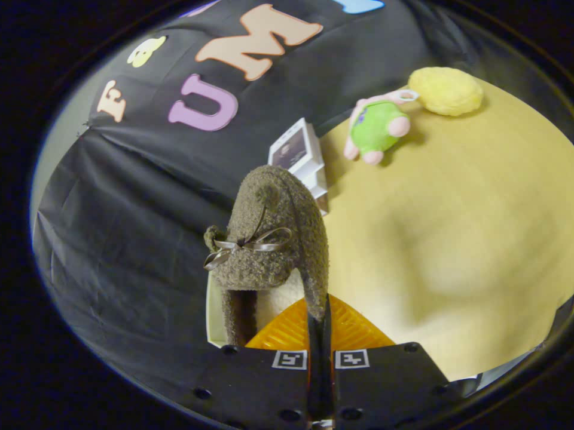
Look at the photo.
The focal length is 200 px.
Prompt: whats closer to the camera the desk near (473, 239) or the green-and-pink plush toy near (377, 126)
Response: the desk

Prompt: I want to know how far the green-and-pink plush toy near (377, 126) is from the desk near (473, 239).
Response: 0.288 meters

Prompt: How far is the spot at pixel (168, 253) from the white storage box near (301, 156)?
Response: 0.827 meters

